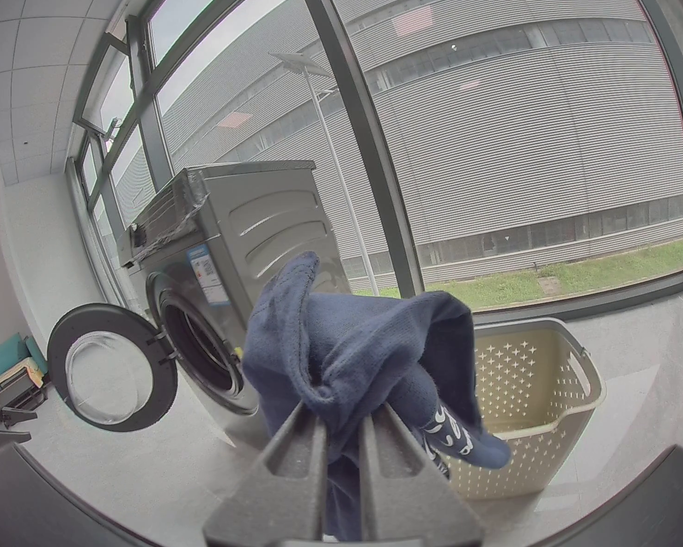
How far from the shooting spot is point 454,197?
0.831m

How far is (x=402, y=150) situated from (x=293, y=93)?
1.894 ft

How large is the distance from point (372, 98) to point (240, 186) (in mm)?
686

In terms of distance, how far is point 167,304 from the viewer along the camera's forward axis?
0.543 metres

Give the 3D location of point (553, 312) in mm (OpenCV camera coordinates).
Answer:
(887, 176, 802)

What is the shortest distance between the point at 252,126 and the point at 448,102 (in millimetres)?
943

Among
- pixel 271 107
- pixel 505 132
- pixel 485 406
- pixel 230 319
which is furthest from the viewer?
pixel 271 107

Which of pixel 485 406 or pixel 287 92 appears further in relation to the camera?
pixel 287 92

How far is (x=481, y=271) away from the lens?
91.9 centimetres

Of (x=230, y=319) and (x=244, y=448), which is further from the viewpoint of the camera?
(x=244, y=448)

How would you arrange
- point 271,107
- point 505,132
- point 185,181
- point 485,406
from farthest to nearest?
point 271,107 → point 505,132 → point 485,406 → point 185,181

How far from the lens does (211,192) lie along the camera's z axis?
1.168 feet

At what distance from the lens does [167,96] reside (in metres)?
1.251

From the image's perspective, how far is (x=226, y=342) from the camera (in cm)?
46.5

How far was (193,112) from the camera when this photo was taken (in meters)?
1.213

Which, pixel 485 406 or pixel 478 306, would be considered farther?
pixel 478 306

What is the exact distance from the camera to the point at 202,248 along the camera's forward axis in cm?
35.8

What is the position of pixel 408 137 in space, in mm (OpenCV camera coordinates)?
(250, -503, 794)

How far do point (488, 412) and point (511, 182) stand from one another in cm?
77.0

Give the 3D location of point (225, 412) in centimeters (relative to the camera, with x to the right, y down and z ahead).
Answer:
(-37.7, 46.2, 68.3)

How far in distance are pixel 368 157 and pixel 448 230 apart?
422 millimetres

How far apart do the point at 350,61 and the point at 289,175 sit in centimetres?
57.8

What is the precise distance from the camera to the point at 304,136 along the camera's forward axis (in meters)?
0.965
